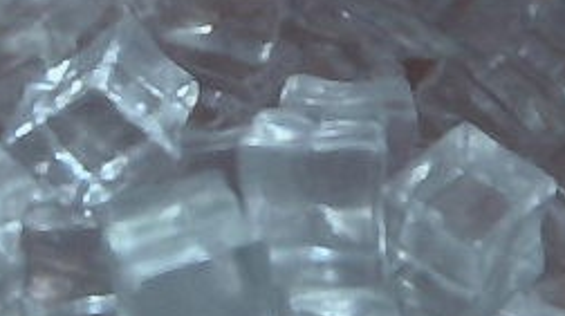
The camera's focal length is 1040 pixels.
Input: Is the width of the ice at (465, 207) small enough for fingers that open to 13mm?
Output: no
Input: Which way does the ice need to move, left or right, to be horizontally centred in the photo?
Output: left
